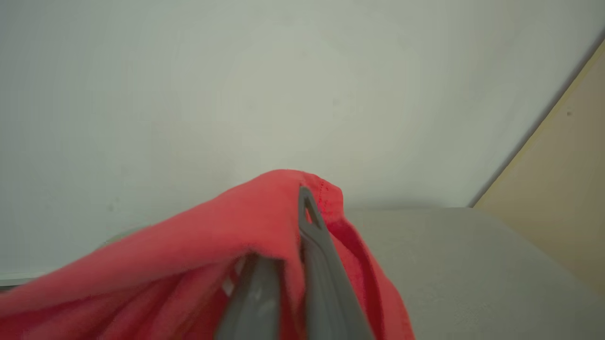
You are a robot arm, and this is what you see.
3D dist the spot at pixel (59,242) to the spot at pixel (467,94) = 36.5 inches
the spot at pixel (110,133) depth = 14.0 inches
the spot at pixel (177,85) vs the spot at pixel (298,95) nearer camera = The spot at pixel (177,85)
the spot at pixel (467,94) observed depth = 20.1 inches
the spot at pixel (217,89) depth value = 14.3 inches
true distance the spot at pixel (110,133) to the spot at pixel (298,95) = 12.2 inches
